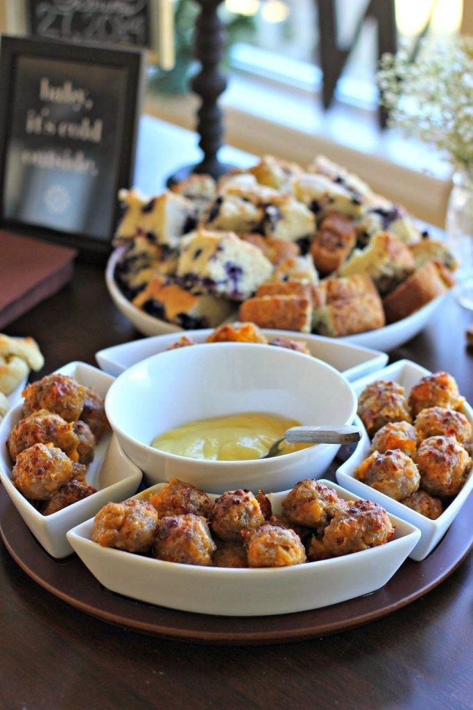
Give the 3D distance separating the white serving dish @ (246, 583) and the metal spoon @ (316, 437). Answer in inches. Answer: 4.6 in.
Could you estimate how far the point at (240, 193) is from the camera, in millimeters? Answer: 1124 mm.
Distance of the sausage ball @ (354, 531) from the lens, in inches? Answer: 30.4 in.
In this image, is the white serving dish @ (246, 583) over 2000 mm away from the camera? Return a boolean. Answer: False
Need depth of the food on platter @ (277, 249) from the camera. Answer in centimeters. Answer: 108.9 cm.
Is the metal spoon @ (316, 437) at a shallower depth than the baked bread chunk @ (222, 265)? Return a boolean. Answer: True
